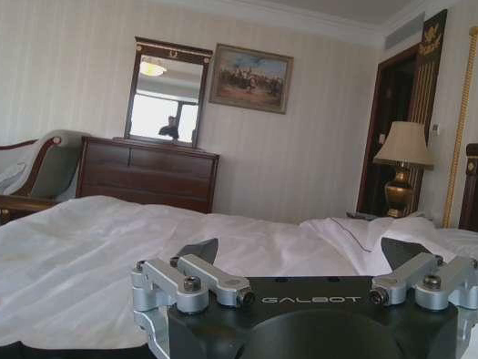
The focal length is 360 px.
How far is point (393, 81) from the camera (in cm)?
371.8
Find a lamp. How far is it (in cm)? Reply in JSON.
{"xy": [403, 149], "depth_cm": 251.6}
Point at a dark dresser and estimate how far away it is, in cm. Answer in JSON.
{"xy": [137, 171], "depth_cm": 306.4}
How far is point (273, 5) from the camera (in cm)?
362.2
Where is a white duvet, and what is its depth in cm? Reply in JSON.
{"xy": [62, 261], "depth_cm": 84.7}
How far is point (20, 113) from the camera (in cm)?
328.1
